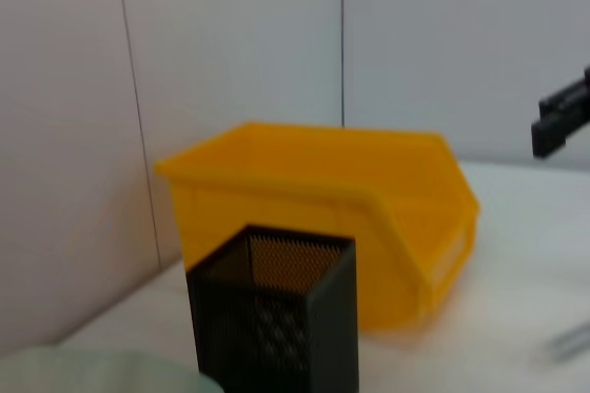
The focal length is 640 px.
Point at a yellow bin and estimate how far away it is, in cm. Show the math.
Location: (392, 191)
Edges: (175, 218), (474, 237)
Span in the image = √((474 − 175)² + (237 − 218)²) = 300 px
Real span ≈ 23.7 cm
Distance = focal length × real span / span in the image = 640 × 23.7 / 300 = 50.6 cm
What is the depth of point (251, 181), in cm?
45.4
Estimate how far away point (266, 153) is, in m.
0.590
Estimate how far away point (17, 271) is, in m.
0.457
